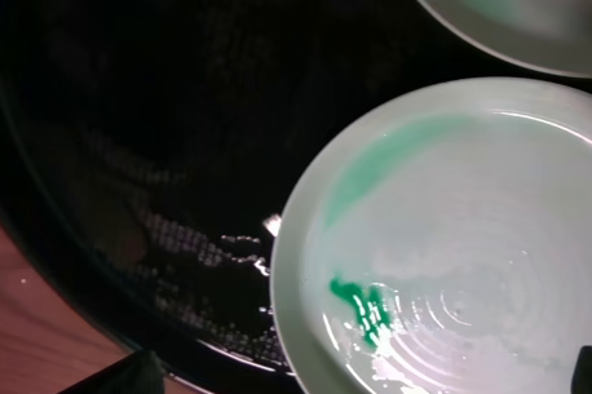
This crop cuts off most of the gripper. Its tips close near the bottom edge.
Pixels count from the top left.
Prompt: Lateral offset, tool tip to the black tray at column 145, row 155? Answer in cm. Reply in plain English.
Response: Taken left-right from the claw, the black tray at column 145, row 155 is located 10.8 cm to the left.

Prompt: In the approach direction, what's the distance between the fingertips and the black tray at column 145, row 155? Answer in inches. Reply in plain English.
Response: In the pointing direction, the distance still to close between the jaws and the black tray at column 145, row 155 is 5.3 in.

